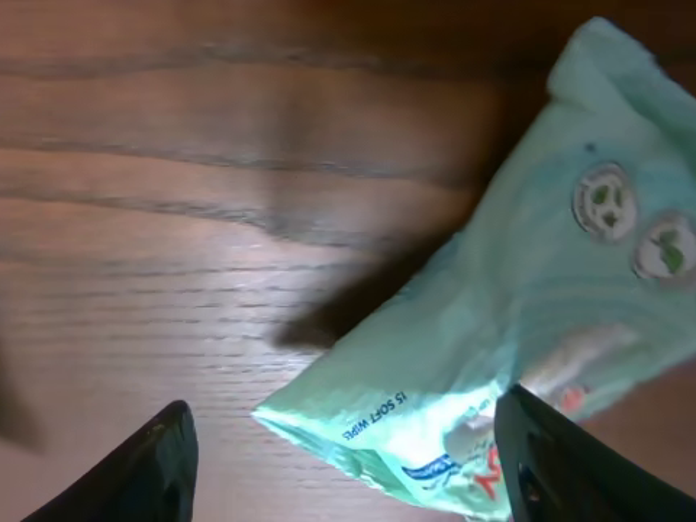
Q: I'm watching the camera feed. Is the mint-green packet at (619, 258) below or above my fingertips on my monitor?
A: above
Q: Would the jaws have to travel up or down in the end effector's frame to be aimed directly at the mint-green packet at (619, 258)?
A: up
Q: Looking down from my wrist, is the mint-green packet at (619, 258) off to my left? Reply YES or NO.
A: NO
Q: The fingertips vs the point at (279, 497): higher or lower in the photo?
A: higher
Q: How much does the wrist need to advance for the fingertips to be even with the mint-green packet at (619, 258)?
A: approximately 17mm
